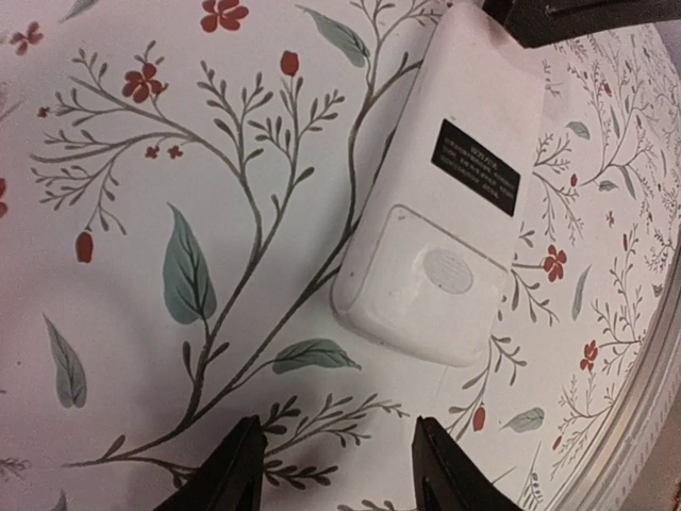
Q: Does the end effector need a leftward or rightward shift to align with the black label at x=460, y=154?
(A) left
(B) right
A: (B) right
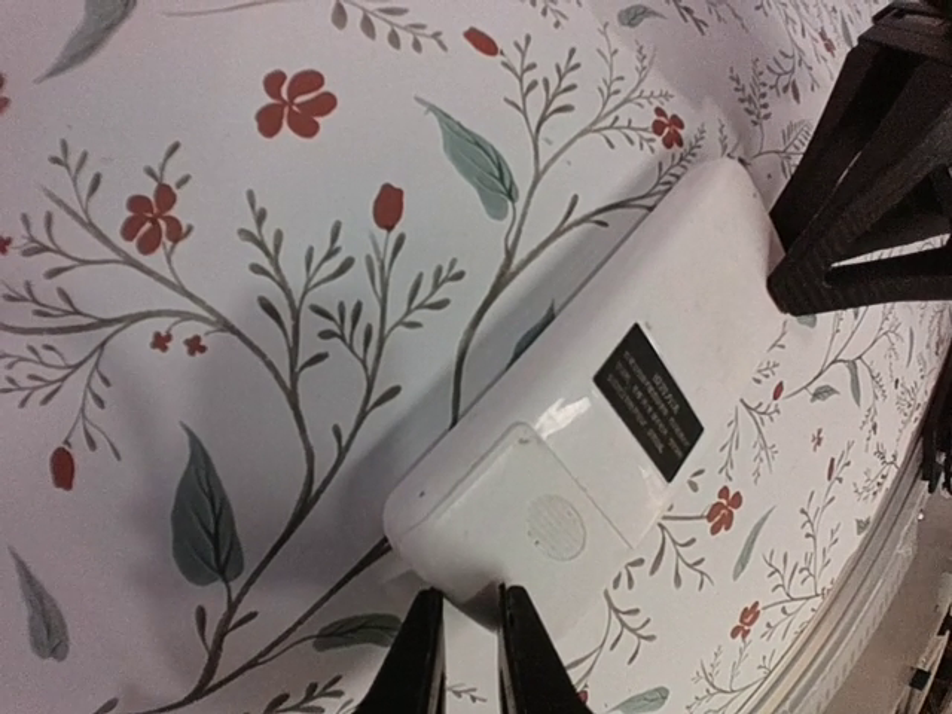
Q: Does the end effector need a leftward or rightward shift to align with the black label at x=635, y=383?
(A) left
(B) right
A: (B) right
